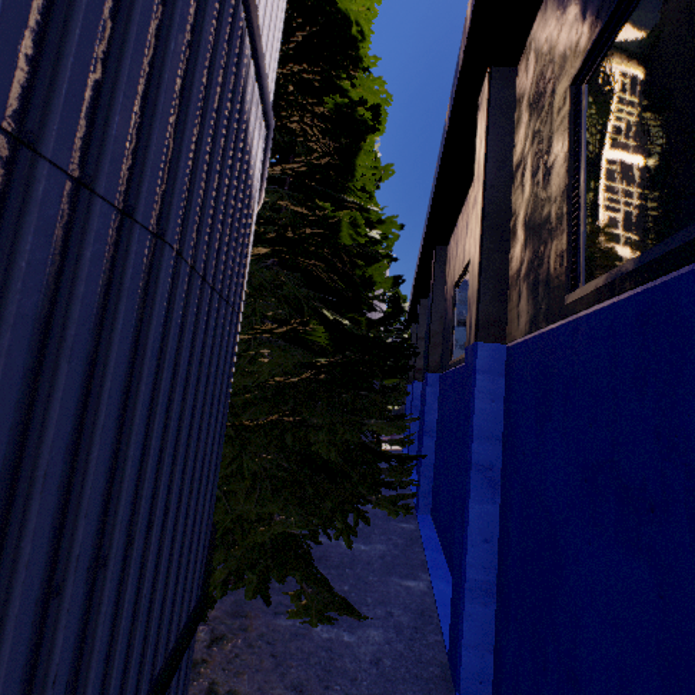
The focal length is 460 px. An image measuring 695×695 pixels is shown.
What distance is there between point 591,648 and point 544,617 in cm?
116

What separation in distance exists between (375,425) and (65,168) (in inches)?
325

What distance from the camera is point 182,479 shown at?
2.11 m

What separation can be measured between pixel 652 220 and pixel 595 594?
9.84 feet

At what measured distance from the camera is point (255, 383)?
7.65 metres

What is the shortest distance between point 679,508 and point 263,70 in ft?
11.7

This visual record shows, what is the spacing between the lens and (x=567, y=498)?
14.5ft

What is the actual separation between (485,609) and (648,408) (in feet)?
16.6

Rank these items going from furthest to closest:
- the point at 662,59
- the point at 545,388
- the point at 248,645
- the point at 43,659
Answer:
the point at 248,645, the point at 545,388, the point at 662,59, the point at 43,659

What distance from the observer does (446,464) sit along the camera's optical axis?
43.6ft

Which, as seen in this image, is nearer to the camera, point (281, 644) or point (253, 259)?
point (281, 644)

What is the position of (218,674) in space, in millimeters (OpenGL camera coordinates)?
(-1807, -4600, -7005)

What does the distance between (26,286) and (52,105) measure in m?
0.39

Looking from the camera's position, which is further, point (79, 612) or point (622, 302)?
point (622, 302)

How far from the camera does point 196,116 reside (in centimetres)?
162

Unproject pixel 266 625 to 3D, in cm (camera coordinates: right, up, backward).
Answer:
(-136, -477, -843)

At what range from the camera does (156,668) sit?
210cm

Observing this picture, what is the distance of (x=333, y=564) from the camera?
1150 centimetres

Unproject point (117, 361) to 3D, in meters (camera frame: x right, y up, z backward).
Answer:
(-0.64, -0.03, -1.33)

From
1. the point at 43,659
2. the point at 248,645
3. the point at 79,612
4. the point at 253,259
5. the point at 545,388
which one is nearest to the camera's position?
the point at 43,659

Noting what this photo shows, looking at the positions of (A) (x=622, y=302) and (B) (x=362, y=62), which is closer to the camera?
(A) (x=622, y=302)

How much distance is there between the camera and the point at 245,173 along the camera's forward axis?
2.61 meters

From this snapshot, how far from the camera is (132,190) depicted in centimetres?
129
